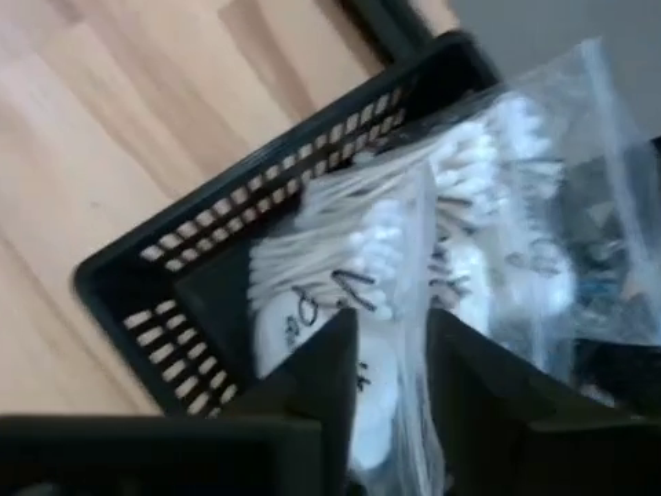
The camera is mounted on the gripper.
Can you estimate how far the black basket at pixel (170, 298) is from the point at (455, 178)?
118 mm
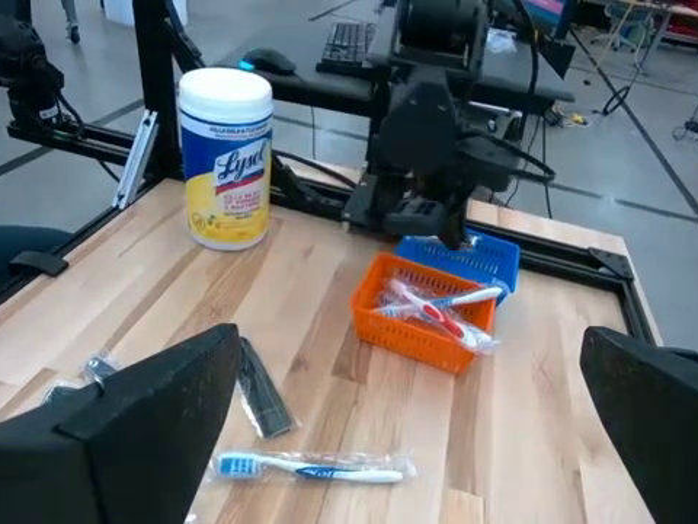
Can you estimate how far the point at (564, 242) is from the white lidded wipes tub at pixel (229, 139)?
551 mm
